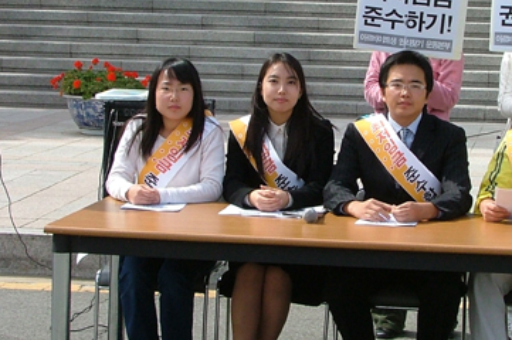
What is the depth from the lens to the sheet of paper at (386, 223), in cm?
462.3
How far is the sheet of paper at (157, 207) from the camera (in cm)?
483.2
